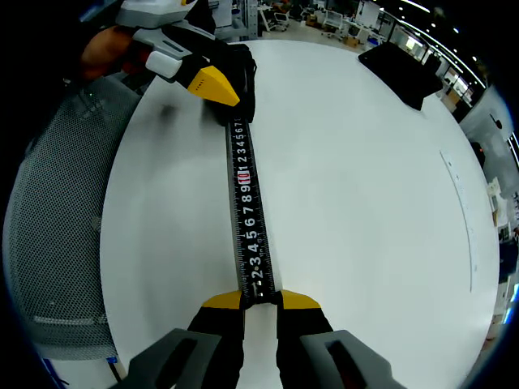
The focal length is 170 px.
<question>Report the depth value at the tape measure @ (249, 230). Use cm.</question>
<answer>12.2 cm</answer>
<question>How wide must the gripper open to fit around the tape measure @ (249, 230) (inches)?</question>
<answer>0.9 in</answer>
